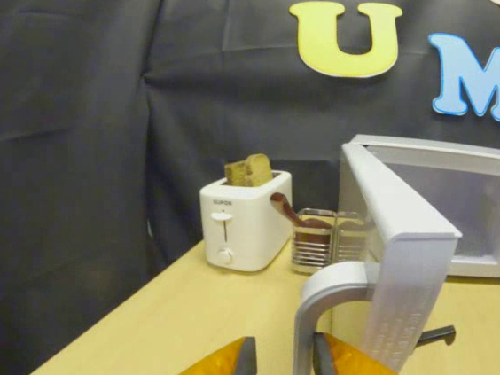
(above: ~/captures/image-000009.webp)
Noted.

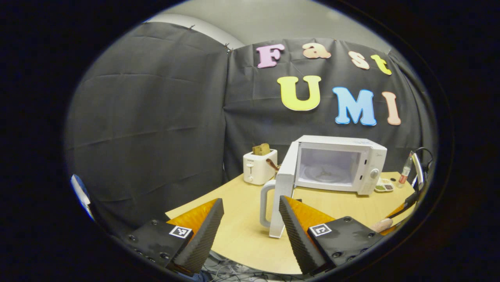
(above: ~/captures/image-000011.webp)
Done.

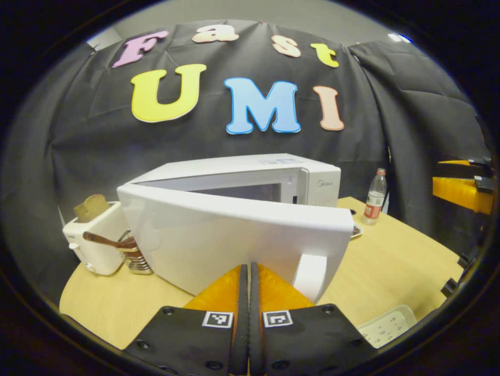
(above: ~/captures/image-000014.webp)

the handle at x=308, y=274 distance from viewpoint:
10.6 cm
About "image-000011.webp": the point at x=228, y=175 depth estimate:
118.6 cm
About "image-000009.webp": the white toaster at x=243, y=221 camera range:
50.2 cm
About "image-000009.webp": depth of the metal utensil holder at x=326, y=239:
49.8 cm
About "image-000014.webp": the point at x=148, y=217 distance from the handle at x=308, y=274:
21.9 cm
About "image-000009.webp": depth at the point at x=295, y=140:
85.0 cm
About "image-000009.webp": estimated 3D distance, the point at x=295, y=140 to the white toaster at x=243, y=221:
44.4 cm
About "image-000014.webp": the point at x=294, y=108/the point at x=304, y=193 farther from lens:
the point at x=294, y=108
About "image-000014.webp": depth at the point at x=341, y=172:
83.4 cm
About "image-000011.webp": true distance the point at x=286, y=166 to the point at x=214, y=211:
17.1 cm
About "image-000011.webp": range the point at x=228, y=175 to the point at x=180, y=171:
54.1 cm
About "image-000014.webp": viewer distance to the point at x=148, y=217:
20.5 cm
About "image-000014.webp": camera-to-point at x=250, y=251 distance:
14.8 cm
